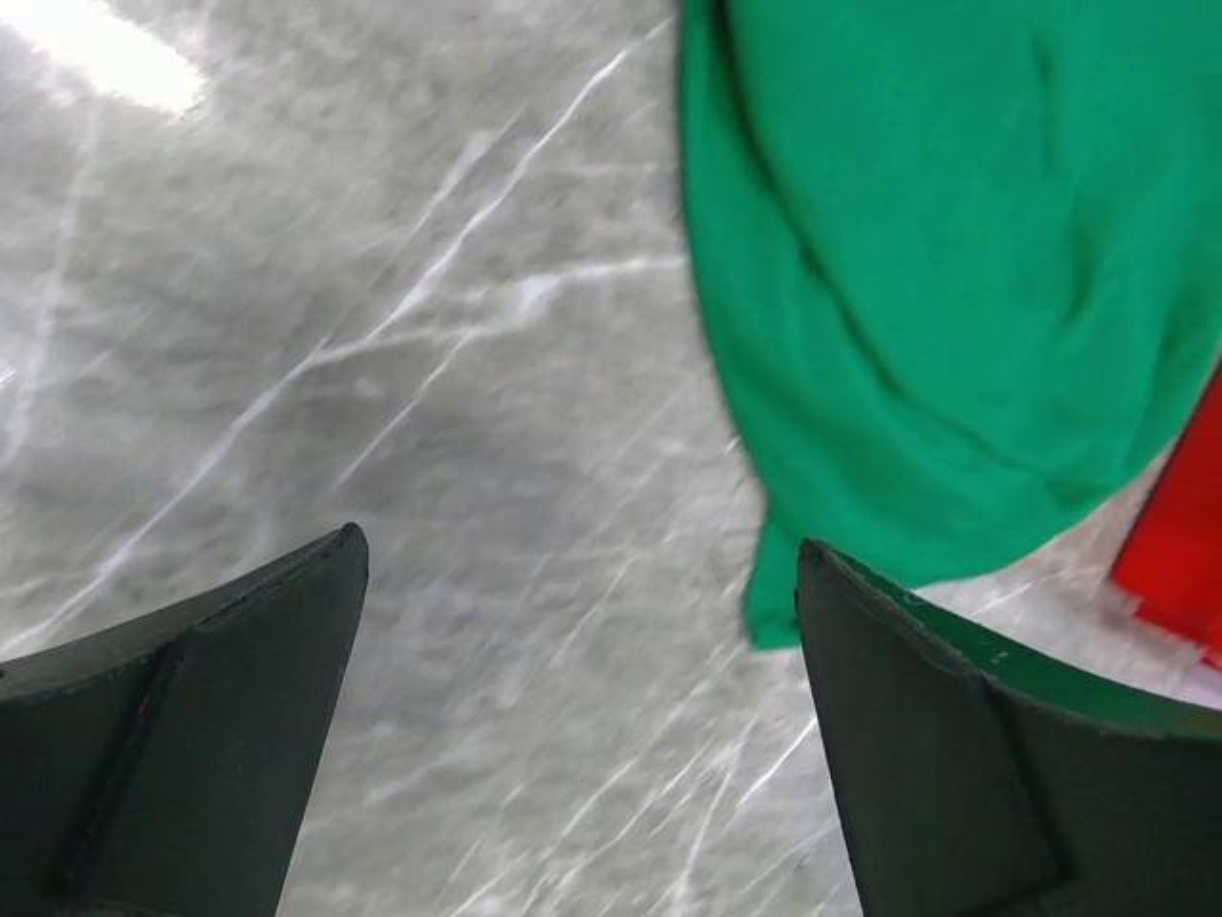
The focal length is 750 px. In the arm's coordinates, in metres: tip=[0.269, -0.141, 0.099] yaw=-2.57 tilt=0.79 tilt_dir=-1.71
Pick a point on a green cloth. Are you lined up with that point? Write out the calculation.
Green cloth: pixel (951, 205)
Going straight down, the gripper lands at: (426, 445)
Gap right in the picture ≈ 0.216 m
Gap up in the picture ≈ 0.072 m
Picture right, in the arm's axes = (cos(yaw), sin(yaw)) = (cos(-2.57), sin(-2.57)) = (-0.841, -0.541)
Picture up, in the arm's axes = (-sin(yaw), cos(yaw)) = (0.541, -0.841)
Move = gap right * picture right + gap up * picture up = 0.216 * (-0.841, -0.541) + 0.072 * (0.541, -0.841) = (-0.143, -0.177) m
New position = tip + move = (0.269, -0.141) + (-0.143, -0.177) = (0.126, -0.318) m
Length of the move = sqrt((-0.143)^2 + (-0.177)^2) = 0.228 m
Lined up (within 0.02 m)? 0.228 >= 0.02, so no
